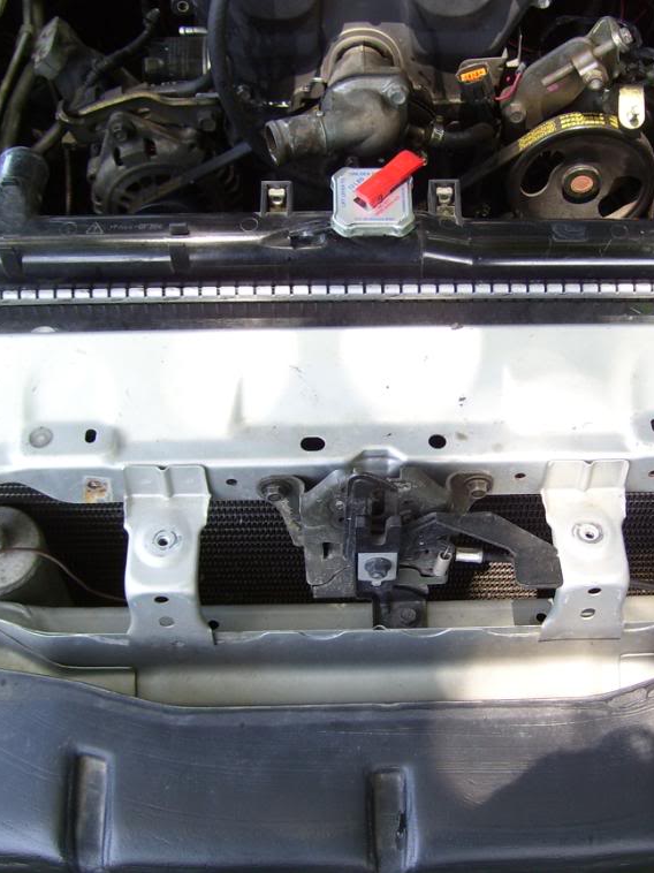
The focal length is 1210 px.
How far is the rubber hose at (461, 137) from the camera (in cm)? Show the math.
Edges: (428, 138), (494, 134)
Actual size ~ 5.3 cm
Apparent size = sqrt((494 - 428)**2 + (138 - 134)**2) = 66 px
Distance = focal length * actual size / apparent size = 1210 * 5.3 / 66 = 97.2 cm
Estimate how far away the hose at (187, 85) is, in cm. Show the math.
Edges: (158, 93), (211, 76)
Actual size ~ 4.9 cm
Apparent size = sqrt((211 - 158)**2 + (93 - 76)**2) = 56 px
Distance = focal length * actual size / apparent size = 1210 * 4.9 / 56 = 105.9 cm
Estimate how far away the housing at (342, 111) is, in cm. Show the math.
Edges: (276, 163), (392, 58)
Actual size ~ 12.2 cm
Apparent size = sqrt((392 - 276)**2 + (163 - 58)**2) = 156 px
Distance = focal length * actual size / apparent size = 1210 * 12.2 / 156 = 94.6 cm
